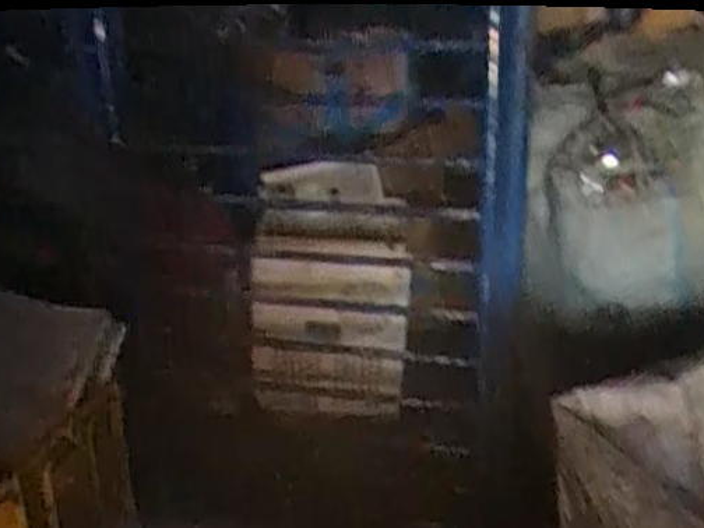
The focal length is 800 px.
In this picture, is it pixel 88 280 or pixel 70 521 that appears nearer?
pixel 88 280

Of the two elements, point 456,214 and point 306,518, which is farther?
point 306,518

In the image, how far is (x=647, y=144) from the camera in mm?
1070

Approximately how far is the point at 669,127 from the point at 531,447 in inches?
19.61

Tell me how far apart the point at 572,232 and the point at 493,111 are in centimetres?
18.4

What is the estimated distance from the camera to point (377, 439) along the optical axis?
131.8 centimetres

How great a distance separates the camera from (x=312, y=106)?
1322mm

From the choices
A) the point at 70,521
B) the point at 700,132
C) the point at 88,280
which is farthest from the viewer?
the point at 70,521

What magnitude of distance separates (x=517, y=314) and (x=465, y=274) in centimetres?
12.2

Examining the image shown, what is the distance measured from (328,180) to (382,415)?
0.41 meters

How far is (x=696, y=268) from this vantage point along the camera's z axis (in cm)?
99.9

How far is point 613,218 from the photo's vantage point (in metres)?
1.00

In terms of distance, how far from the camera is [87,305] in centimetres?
111.5

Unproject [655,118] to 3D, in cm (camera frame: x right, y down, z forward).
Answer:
(40.8, -19.6, 106.6)

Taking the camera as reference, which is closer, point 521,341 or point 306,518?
point 521,341

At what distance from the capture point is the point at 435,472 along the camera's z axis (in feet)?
4.21

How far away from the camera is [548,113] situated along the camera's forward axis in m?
1.05

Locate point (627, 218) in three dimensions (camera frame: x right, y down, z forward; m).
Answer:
(0.345, -0.057, 0.992)

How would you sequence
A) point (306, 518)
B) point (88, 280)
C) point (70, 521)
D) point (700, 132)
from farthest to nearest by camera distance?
point (306, 518)
point (70, 521)
point (88, 280)
point (700, 132)

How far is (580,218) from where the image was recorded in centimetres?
101.2

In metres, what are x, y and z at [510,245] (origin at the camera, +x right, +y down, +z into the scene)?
(0.222, -0.026, 1.118)

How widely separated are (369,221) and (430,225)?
0.10m

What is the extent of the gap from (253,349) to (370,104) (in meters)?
0.45
